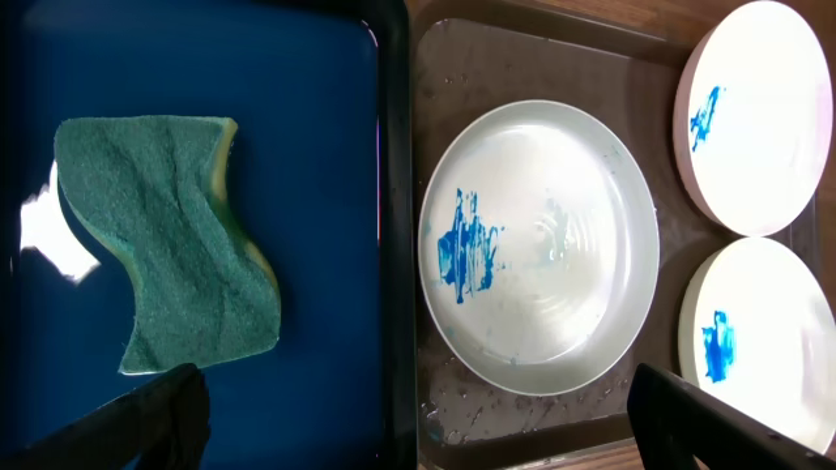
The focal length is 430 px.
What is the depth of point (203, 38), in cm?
21.4
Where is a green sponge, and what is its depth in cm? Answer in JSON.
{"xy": [140, 163], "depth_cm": 17.9}
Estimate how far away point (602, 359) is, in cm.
28.7
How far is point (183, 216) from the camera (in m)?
0.188
